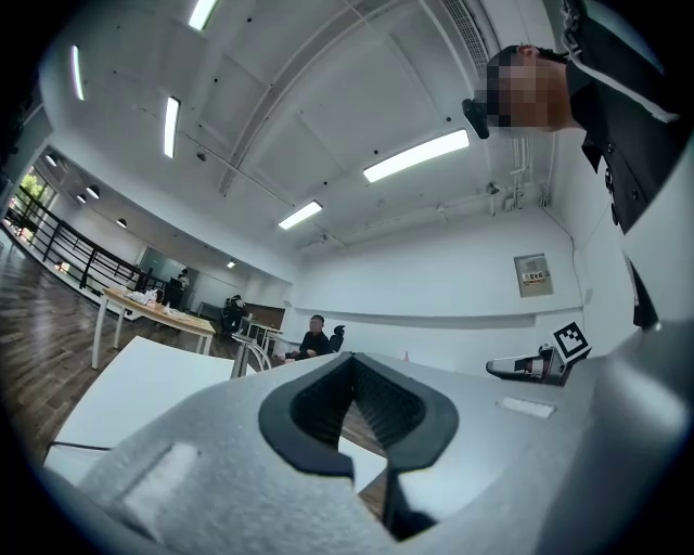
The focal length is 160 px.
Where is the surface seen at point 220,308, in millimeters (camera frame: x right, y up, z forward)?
(-5036, -1444, 5314)

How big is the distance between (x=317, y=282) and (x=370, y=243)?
1.67 m

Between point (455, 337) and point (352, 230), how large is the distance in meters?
2.83

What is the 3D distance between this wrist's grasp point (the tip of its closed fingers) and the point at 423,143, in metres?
1.91

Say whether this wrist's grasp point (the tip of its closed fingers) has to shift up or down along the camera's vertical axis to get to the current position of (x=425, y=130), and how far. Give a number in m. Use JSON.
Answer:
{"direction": "up", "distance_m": 1.824}

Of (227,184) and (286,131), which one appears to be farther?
(227,184)

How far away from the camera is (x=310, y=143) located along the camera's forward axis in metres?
2.06

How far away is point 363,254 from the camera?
346.1 centimetres

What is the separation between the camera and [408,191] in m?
2.43

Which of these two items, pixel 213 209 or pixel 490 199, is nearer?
pixel 490 199

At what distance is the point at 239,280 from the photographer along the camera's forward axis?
5.68 meters

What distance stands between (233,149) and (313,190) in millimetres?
1658

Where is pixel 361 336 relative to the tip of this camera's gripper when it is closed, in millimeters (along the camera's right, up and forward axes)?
(206, -1131, 2724)

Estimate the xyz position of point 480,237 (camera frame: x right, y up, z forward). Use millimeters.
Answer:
(1962, 504, 2035)

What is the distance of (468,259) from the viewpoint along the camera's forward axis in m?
2.06

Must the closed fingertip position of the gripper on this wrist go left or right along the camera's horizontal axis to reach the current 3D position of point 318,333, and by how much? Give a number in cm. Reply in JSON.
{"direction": "left", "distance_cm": 44.1}

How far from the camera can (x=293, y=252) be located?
4.61 m

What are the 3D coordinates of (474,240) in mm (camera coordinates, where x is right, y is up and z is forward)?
(1881, 475, 2095)

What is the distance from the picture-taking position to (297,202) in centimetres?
322.5

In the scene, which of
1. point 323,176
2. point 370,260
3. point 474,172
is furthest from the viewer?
point 370,260

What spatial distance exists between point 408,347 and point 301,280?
131.65 inches

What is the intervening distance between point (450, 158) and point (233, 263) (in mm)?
6785

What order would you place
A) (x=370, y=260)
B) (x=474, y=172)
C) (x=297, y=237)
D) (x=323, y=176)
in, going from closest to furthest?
(x=474, y=172) < (x=323, y=176) < (x=370, y=260) < (x=297, y=237)

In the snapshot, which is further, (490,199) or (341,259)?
(341,259)

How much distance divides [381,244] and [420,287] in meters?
1.25

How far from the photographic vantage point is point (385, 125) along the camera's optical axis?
164.4 centimetres

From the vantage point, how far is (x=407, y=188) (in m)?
2.39
